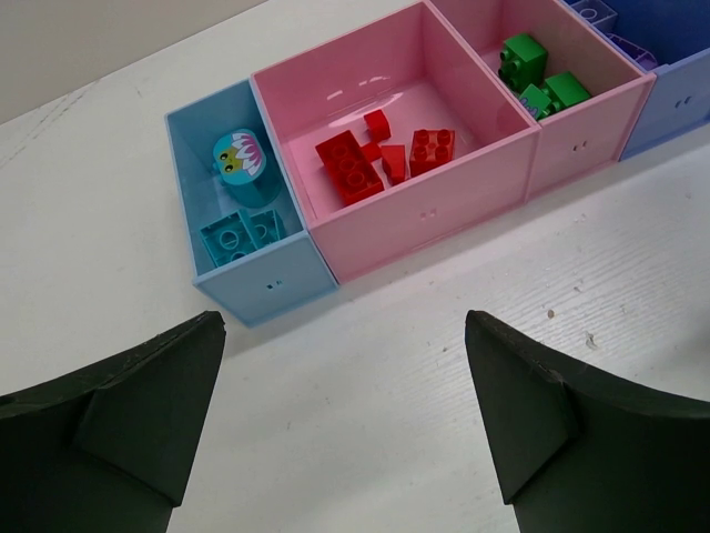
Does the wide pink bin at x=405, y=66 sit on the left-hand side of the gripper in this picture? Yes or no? no
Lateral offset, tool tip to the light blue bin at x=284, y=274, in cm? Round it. left: 4cm
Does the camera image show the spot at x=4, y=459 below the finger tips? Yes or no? yes
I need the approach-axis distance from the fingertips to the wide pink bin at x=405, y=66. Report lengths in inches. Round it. 12in
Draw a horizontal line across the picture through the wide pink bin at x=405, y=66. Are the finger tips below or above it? below
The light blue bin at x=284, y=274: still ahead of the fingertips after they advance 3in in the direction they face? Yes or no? yes
